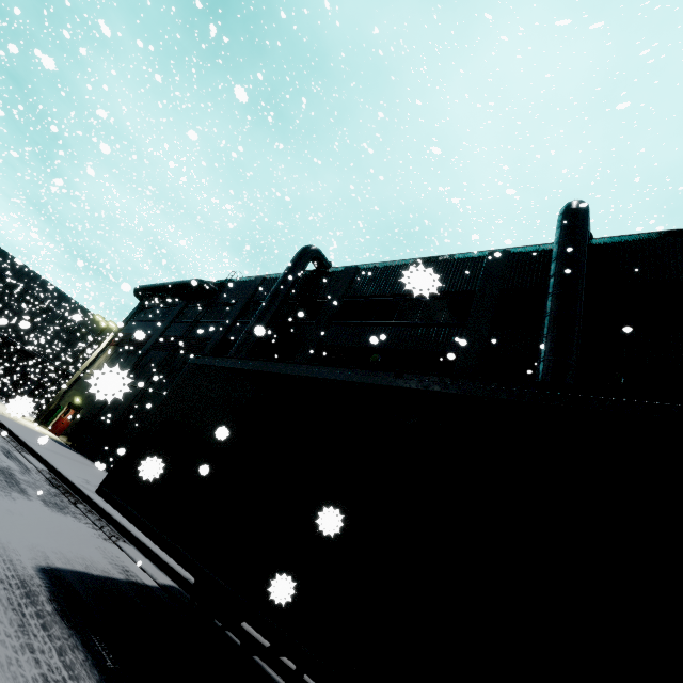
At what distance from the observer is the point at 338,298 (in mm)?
18547

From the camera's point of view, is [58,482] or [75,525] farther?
[58,482]

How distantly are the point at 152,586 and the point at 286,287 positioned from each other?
14.7 metres

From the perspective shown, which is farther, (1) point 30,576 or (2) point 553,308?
(2) point 553,308

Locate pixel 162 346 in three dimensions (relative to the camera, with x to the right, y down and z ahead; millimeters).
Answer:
(-13331, 358, 25469)

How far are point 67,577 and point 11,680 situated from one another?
2.82 meters

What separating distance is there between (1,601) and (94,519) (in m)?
5.83

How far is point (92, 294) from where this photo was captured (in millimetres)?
17672

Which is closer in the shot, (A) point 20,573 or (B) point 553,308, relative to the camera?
(A) point 20,573

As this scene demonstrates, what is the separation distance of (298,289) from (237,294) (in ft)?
20.1

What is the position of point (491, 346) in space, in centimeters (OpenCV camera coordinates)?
(554, 18, 1261)

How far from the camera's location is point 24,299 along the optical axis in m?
45.6

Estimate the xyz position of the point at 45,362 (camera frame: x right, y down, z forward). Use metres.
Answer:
(-40.19, 2.82, 46.34)

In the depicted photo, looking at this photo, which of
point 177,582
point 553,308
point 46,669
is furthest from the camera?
point 553,308

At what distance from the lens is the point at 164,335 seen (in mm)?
26469

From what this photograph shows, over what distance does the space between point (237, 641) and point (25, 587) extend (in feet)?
10.8

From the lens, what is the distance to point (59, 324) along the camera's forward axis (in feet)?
160

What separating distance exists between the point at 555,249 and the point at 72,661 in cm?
1468

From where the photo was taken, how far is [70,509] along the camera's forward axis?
9.19 meters

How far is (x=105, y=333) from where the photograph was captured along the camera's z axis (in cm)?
5319

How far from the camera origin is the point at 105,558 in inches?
271

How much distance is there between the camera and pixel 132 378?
24484 mm

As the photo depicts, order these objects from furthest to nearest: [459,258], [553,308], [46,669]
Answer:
[459,258] → [553,308] → [46,669]
